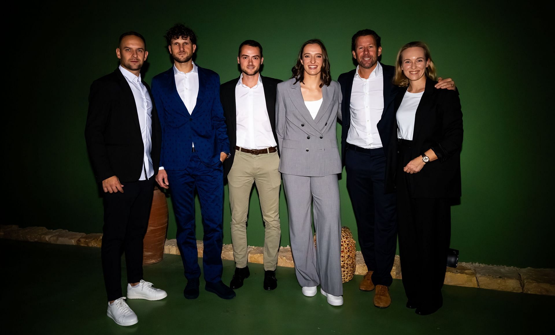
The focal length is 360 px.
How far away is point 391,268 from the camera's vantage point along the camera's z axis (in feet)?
10.3

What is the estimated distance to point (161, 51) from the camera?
168 inches

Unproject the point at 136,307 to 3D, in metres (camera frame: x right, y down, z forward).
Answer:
(-1.19, 1.17, 2.99)

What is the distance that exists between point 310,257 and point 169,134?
160cm

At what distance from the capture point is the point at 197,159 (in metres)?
3.00

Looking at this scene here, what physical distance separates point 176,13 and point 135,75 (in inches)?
64.9

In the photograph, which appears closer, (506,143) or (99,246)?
(506,143)

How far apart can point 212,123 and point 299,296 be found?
1.70 m

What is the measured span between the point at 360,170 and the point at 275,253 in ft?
3.74

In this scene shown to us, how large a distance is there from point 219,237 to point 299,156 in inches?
40.9

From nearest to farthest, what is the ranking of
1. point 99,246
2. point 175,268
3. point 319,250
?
point 319,250, point 175,268, point 99,246

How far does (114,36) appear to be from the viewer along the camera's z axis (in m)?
4.44

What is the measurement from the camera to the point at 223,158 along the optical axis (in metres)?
3.16

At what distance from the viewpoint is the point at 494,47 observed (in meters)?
3.30

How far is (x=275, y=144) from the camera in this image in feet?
10.7

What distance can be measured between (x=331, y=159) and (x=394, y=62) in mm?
1467

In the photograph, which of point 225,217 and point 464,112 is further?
point 225,217

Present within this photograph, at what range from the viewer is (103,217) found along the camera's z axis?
191 inches

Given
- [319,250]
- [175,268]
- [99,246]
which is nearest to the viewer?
[319,250]

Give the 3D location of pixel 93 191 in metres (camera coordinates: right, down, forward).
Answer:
(-2.49, 0.33, 4.82)

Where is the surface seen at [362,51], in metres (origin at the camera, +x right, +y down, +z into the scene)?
(0.71, -0.97, 2.96)

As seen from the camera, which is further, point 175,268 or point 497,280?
point 175,268

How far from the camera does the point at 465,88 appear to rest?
11.2 feet
